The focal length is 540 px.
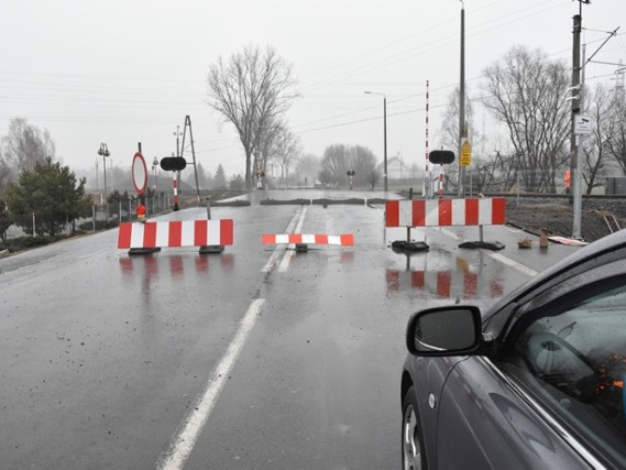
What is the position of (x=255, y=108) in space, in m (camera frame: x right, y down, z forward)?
(-7.68, -16.97, 72.48)

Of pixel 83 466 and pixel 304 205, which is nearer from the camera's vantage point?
pixel 83 466

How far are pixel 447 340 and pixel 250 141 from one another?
238 ft

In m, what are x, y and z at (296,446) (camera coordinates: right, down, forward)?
(-0.10, 1.30, 3.33)

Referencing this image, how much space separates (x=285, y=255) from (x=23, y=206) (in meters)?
16.5

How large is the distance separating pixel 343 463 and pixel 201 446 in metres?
0.89

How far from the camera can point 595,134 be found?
49.1 meters

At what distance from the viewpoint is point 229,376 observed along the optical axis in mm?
4496

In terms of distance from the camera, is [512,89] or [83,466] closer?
[83,466]

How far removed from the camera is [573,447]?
140cm

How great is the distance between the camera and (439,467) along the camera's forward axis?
206 cm

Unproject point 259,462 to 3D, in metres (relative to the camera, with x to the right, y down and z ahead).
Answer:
(-0.31, 1.33, 3.14)

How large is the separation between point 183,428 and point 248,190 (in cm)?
5946

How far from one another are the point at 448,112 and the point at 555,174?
28.5 meters

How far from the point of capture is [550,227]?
18.0 metres

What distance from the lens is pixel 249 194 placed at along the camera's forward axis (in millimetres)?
49592

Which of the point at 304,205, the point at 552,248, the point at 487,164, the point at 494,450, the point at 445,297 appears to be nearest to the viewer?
the point at 494,450

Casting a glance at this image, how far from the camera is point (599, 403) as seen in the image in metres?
1.54

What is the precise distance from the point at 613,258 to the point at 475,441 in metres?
0.71

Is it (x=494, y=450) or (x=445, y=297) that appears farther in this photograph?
(x=445, y=297)

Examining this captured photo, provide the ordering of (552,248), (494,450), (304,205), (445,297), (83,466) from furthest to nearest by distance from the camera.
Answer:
(304,205), (552,248), (445,297), (83,466), (494,450)

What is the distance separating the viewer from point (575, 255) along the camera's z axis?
172 centimetres

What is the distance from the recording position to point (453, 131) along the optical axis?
64915 millimetres
